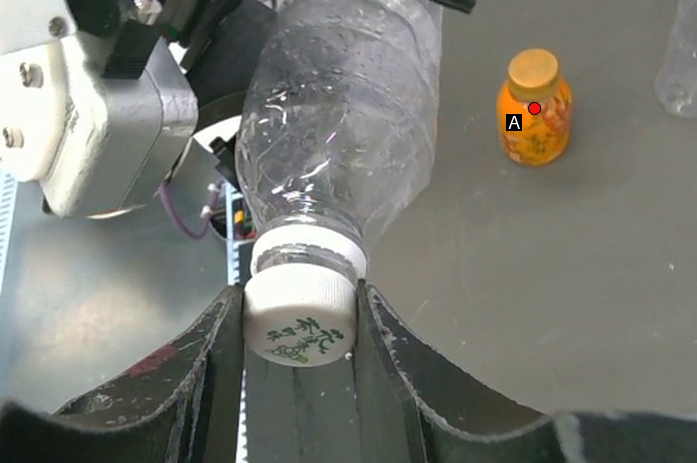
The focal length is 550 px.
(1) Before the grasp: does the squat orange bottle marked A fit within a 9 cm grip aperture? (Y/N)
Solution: Y
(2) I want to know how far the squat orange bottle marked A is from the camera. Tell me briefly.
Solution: Maybe 46.1 cm.
